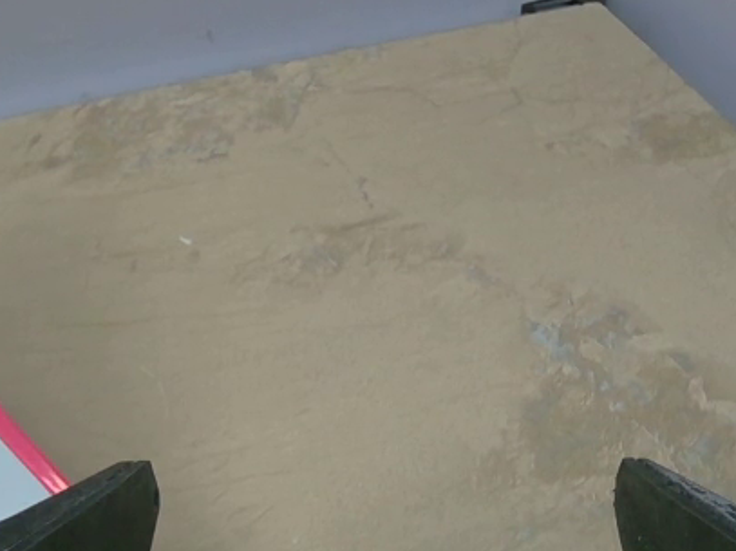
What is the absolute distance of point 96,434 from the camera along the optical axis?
29.5cm

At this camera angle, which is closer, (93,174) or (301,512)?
(301,512)

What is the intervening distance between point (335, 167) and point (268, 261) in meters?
0.074

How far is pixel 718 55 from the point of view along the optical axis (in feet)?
1.470

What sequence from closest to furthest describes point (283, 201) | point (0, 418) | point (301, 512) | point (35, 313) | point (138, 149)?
1. point (0, 418)
2. point (301, 512)
3. point (35, 313)
4. point (283, 201)
5. point (138, 149)

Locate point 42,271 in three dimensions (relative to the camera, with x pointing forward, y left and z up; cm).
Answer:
(36.3, 14.8, 0.1)

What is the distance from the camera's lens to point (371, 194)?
0.390m

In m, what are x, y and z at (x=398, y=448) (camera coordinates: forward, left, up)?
(0.281, -0.011, -0.063)

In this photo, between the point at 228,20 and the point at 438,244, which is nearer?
the point at 438,244

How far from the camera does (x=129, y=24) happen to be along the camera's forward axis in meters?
0.482

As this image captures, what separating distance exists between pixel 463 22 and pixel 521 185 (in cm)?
19.9

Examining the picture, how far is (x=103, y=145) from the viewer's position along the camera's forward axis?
434mm

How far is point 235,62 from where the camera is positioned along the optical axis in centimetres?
51.4

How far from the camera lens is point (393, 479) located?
27.2 cm

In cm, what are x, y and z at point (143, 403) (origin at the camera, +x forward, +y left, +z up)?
(30.4, 8.7, -5.0)

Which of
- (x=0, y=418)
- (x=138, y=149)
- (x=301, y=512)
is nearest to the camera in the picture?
(x=0, y=418)

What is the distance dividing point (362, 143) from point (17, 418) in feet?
0.711

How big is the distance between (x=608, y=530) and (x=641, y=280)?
0.402 feet

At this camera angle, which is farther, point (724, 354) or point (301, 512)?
point (724, 354)

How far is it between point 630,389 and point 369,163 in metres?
0.180

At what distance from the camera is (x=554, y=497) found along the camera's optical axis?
0.262 meters

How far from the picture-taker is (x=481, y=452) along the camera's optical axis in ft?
0.910

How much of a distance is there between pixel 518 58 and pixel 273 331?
0.246 metres
